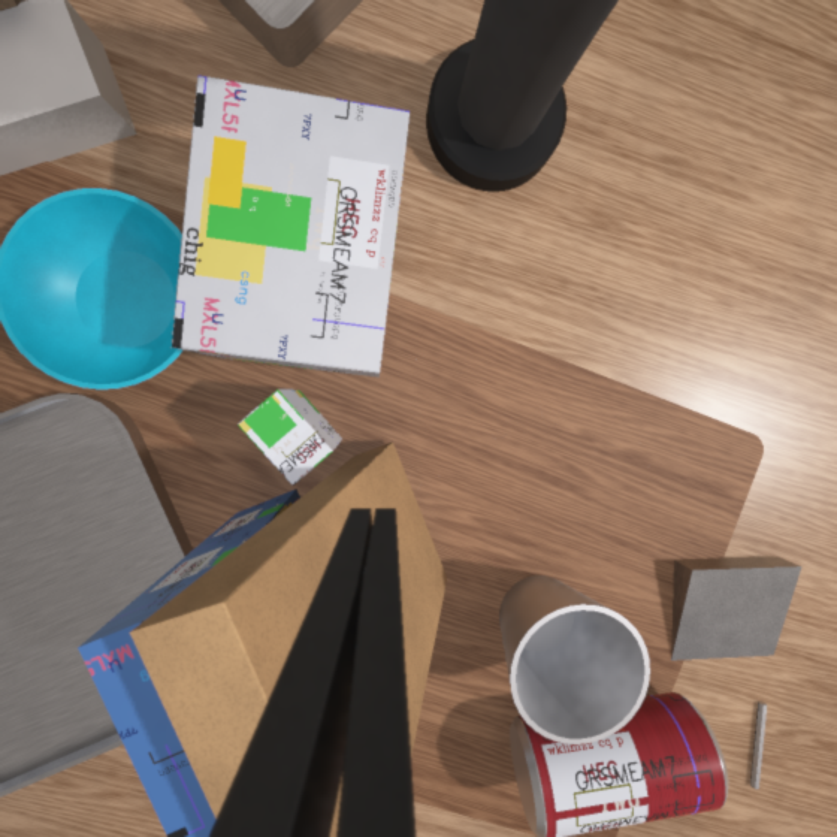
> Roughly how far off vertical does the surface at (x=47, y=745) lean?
90 deg.
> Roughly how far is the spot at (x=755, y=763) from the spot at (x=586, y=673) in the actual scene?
0.180 m.
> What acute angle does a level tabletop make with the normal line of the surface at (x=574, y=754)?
38 deg.
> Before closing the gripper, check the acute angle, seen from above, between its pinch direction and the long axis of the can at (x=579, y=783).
6 deg.
